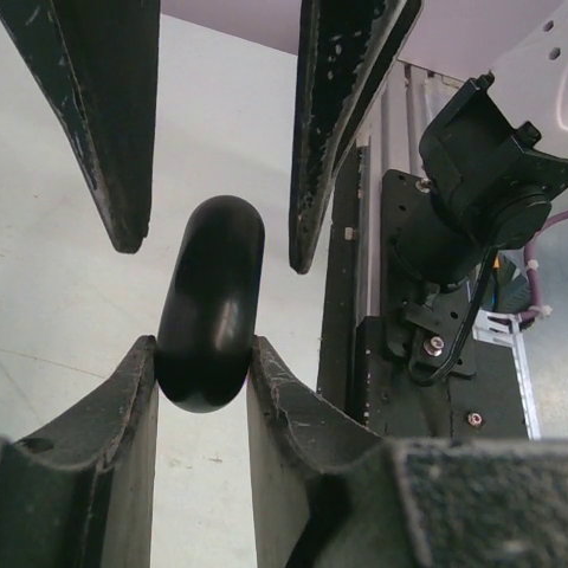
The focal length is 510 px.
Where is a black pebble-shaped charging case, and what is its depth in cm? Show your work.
Pixel: (211, 303)
Edge pixels: (167, 292), (256, 315)
Span in pixels = sqrt((256 - 167)**2 + (315 - 292)**2) = 92 px
True span ~ 2.4 cm
Distance from the camera = focal length * true span / span in pixels = 510 * 2.4 / 92 = 13.3 cm
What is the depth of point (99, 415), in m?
0.088
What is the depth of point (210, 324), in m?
0.122
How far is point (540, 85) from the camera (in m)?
0.272
